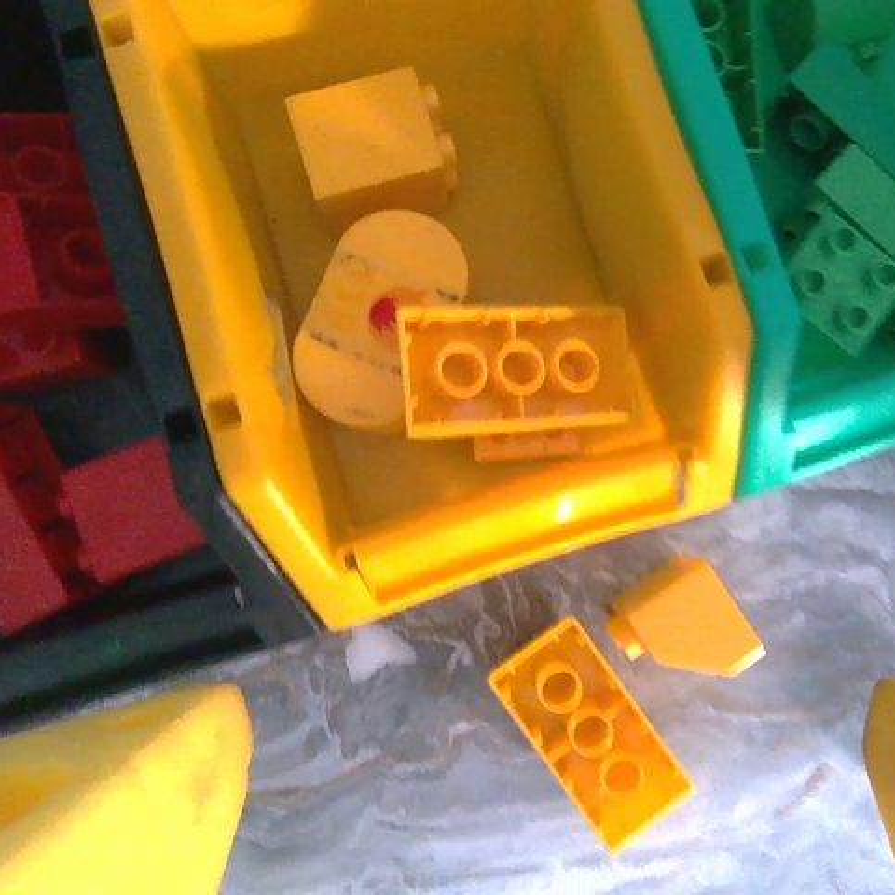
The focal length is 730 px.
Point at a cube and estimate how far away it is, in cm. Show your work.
Location: (371, 144)
Endpoints: (305, 168), (444, 132)
Span in pixels = sqrt((444 - 305)^2 + (168 - 132)^2) = 144 px
Actual span ≈ 4.2 cm
Depth = focal length * actual span / span in pixels = 730 * 4.2 / 144 = 21.3 cm
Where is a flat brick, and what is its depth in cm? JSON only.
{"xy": [517, 371], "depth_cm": 19.6}
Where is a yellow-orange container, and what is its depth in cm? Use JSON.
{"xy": [498, 532], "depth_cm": 19.7}
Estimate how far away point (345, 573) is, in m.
0.183
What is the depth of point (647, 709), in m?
0.239
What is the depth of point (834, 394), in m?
0.203
